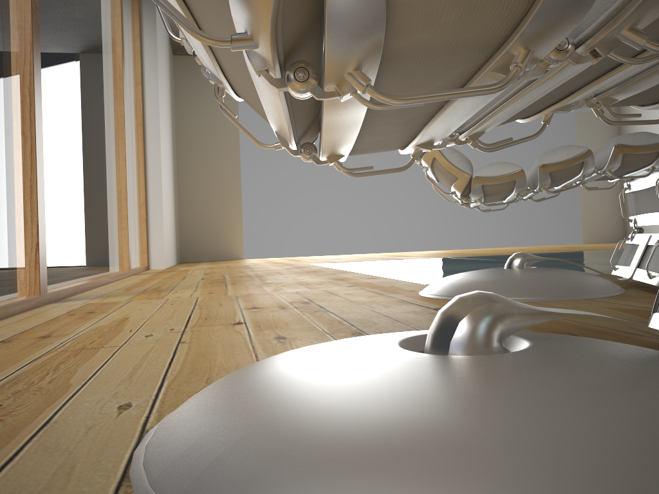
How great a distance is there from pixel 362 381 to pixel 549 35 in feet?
0.83

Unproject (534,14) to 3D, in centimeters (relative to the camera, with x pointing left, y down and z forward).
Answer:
(-10, -11, 28)

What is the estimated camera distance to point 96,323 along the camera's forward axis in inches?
49.6

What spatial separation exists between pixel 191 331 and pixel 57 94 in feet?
4.81

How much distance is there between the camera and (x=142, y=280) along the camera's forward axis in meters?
2.97

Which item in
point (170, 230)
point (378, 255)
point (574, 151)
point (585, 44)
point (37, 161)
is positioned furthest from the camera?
point (378, 255)

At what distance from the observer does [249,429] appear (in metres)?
0.37

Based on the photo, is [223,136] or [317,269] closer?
[317,269]

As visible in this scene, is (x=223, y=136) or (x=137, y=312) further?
(x=223, y=136)

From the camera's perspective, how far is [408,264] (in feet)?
12.1

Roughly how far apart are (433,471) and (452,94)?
0.20 metres

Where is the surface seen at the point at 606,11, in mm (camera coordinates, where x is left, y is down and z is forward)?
(-156, -123, 321)

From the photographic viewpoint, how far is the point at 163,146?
4.95m

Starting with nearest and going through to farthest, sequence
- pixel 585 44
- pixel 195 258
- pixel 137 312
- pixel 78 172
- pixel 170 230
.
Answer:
pixel 585 44 < pixel 137 312 < pixel 78 172 < pixel 170 230 < pixel 195 258

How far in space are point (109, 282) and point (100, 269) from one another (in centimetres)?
13

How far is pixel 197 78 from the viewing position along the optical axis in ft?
22.3

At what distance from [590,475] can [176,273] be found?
12.0 feet

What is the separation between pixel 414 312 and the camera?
4.05 ft

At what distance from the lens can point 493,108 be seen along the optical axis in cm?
52

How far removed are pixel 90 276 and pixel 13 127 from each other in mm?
1078

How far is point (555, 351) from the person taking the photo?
452 millimetres

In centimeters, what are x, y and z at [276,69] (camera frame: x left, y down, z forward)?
(3, -10, 35)

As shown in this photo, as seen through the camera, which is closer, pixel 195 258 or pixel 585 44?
pixel 585 44
